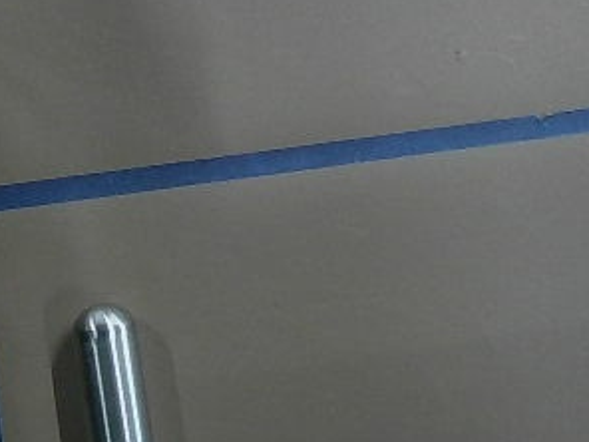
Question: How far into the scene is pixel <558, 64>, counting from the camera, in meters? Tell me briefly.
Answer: Seen from the camera, pixel <558, 64> lies at a depth of 0.376 meters.

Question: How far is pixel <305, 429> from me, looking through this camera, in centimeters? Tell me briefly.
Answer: In camera coordinates, pixel <305, 429> has a depth of 36.8 centimeters.

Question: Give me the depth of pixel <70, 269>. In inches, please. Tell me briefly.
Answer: The depth of pixel <70, 269> is 14.2 inches.

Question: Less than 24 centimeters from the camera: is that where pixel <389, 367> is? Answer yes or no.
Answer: no

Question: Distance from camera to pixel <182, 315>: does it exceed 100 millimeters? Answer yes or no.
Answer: yes

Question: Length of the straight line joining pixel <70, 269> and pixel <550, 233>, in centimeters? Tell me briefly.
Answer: Straight-line distance, pixel <70, 269> to pixel <550, 233>: 19.1 centimeters.

